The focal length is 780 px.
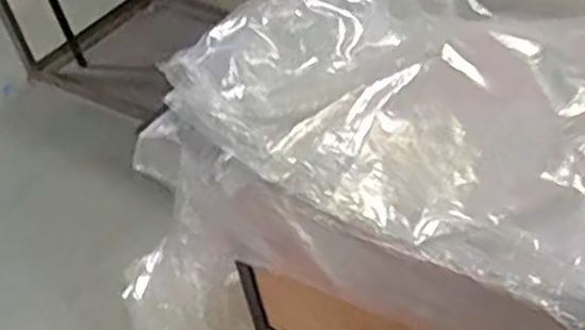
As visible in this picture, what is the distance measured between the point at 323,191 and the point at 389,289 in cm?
11.9

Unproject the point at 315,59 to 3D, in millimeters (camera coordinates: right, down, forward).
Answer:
(28, -121, 907)

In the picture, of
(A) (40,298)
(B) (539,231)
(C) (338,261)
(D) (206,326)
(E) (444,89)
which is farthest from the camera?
(A) (40,298)

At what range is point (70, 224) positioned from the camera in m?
1.97

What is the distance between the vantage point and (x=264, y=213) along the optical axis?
0.82 m

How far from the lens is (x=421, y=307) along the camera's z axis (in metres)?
0.77

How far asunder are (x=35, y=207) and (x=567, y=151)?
1.58m

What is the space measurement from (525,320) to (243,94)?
382mm

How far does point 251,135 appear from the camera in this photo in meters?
0.84

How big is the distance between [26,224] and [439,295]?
1517mm

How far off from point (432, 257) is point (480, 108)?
0.21m

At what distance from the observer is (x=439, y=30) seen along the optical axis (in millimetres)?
945

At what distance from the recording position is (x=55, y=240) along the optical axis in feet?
6.50

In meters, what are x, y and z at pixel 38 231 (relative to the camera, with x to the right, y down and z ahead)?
(-0.599, 0.163, 2.015)

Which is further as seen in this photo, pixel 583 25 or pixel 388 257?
pixel 583 25

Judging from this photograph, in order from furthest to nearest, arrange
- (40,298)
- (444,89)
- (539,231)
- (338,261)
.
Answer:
(40,298)
(444,89)
(338,261)
(539,231)

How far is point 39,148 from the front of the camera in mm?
2467

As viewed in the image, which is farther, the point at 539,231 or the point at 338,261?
the point at 338,261

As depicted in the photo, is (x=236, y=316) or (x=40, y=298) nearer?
(x=236, y=316)

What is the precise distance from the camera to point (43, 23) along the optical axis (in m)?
2.38

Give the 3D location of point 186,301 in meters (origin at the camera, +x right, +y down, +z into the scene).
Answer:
(-0.186, 0.248, 1.458)

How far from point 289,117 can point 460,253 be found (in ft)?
0.85

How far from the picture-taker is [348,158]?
32.03 inches
